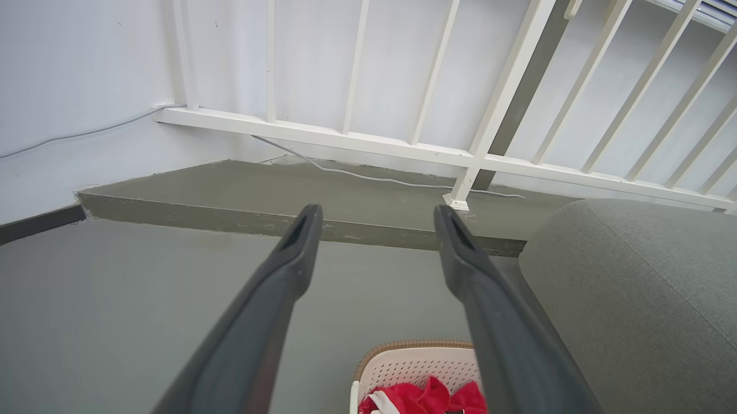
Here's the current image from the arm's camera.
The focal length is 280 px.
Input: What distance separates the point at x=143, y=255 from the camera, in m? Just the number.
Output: 0.618
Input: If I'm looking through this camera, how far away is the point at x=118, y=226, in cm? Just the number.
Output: 66.6
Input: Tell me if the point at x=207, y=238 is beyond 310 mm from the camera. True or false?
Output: true
